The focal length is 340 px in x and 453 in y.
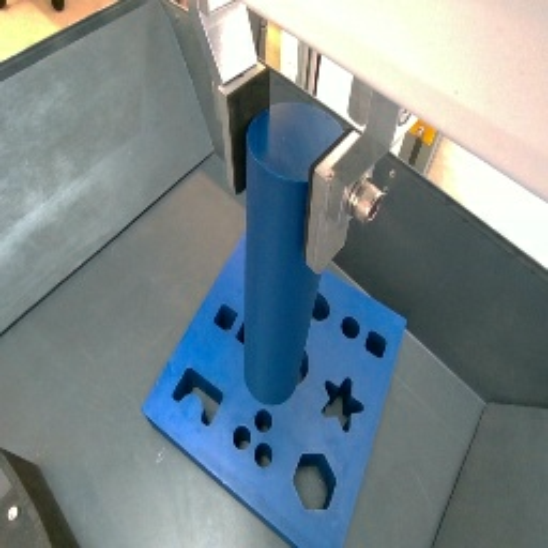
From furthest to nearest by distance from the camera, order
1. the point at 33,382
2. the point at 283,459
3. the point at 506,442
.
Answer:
the point at 33,382
the point at 506,442
the point at 283,459

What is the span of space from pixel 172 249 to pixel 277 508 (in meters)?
0.32

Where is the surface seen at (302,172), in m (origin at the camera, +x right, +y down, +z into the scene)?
(0.013, -0.028, 0.122)

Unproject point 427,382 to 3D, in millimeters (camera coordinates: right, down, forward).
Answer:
(208, 106, 433)

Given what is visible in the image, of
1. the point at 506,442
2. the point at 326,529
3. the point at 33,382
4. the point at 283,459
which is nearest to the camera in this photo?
the point at 326,529

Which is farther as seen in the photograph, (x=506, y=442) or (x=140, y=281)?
(x=140, y=281)

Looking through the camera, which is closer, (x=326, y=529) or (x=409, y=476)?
(x=326, y=529)

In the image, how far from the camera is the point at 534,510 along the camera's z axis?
31.9cm

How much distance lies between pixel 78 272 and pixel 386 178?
442 mm

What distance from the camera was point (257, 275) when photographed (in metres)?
0.16

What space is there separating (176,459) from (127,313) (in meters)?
0.17

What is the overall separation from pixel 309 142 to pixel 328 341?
29.2cm

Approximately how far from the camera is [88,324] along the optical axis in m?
0.46

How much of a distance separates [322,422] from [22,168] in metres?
0.46

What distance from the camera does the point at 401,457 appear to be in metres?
0.39

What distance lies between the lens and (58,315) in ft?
1.51

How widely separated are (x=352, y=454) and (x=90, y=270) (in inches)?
15.98

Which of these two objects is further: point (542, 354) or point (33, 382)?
point (33, 382)

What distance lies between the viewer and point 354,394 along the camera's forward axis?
1.224ft

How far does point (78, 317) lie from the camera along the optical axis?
0.46 meters

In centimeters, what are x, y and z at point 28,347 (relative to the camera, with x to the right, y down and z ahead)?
(-31.7, 7.4, 43.9)

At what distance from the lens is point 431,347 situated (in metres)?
0.45

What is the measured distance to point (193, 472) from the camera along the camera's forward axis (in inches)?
15.01
